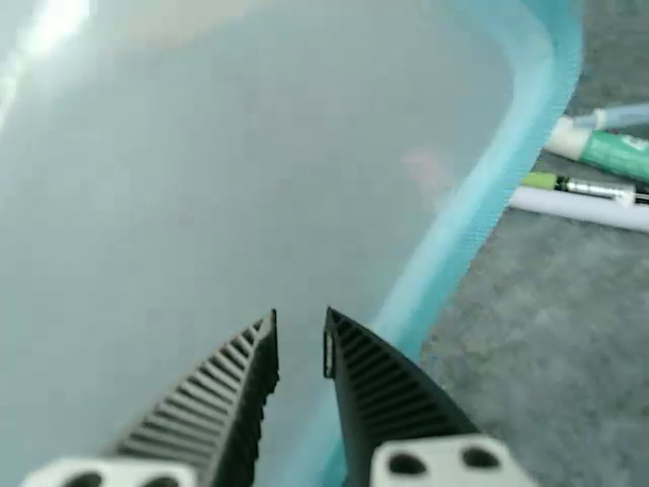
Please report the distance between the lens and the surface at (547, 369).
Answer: Approximately 18cm
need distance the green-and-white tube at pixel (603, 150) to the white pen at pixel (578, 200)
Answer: Approximately 4cm
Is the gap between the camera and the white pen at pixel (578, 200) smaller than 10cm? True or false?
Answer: False
